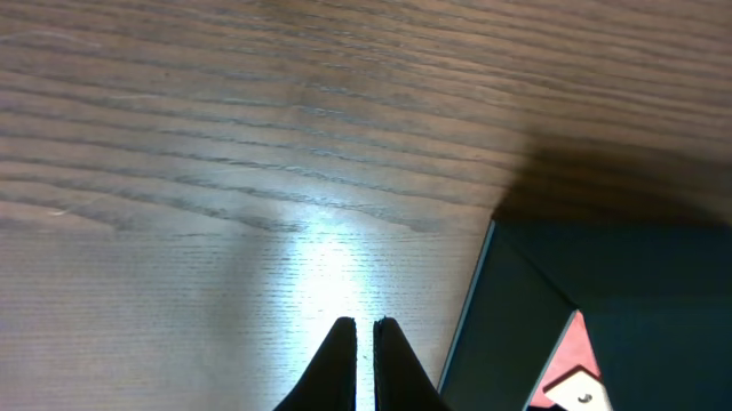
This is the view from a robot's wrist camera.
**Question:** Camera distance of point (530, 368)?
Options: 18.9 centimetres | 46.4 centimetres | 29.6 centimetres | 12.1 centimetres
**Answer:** 18.9 centimetres

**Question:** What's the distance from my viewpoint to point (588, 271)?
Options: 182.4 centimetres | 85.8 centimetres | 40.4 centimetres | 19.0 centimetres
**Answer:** 19.0 centimetres

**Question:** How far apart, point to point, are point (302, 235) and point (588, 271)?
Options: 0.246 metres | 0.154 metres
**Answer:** 0.154 metres

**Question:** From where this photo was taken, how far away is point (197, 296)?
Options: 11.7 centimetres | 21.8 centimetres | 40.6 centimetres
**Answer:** 21.8 centimetres

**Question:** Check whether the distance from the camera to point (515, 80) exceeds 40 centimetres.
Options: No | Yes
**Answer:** No

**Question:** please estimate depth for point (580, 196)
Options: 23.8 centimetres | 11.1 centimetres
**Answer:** 23.8 centimetres

